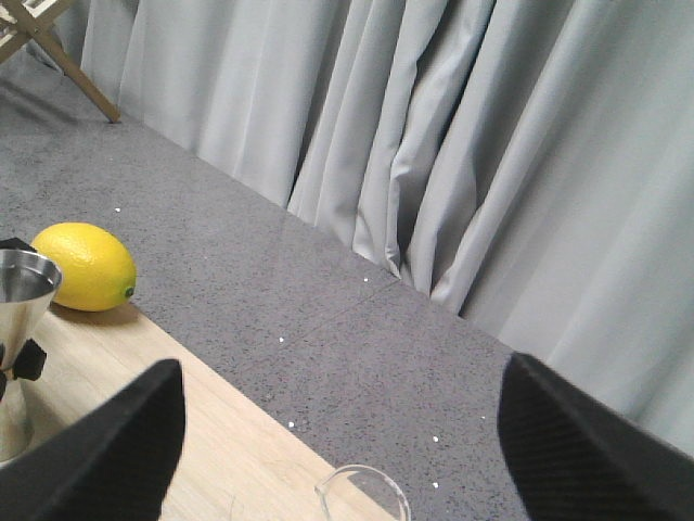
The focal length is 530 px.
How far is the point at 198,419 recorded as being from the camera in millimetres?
372

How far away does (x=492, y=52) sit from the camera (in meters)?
0.553

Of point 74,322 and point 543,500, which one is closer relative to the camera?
point 543,500

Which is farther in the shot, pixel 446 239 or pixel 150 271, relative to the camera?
pixel 446 239

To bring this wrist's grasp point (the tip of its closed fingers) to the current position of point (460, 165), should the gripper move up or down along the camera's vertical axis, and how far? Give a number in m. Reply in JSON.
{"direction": "up", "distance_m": 0.125}

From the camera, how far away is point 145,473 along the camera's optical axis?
0.300 feet

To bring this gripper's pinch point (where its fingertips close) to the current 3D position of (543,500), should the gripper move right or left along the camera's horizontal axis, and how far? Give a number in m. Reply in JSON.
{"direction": "right", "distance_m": 0.034}

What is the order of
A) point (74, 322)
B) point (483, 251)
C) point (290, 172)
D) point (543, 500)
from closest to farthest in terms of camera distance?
point (543, 500) < point (74, 322) < point (483, 251) < point (290, 172)

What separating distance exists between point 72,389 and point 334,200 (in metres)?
0.424

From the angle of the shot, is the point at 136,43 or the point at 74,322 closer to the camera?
the point at 74,322

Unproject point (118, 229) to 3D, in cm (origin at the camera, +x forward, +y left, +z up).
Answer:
(58.9, 25.6, 2.2)

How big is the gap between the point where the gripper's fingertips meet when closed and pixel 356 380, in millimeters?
385

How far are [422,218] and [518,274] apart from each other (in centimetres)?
13.3

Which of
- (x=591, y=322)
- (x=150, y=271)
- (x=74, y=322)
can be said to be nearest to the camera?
(x=74, y=322)

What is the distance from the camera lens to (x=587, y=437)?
81 mm

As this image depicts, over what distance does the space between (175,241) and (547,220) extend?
42.6 cm

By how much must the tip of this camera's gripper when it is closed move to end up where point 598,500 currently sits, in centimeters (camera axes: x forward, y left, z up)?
(-4.0, -3.5, -0.4)

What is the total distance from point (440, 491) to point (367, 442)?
0.066 m

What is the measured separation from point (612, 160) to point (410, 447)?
362 mm

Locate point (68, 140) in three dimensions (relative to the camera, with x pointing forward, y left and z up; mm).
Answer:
(748, 393, 151)

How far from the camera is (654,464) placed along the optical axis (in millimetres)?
73

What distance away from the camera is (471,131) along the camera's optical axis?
1.904 ft

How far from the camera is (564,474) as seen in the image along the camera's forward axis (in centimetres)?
8.8

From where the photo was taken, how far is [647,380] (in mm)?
570

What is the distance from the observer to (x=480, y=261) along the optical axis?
629mm

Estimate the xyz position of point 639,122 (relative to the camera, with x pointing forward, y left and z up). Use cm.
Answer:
(54.0, -29.1, 12.8)

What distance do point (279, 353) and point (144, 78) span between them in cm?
59.0
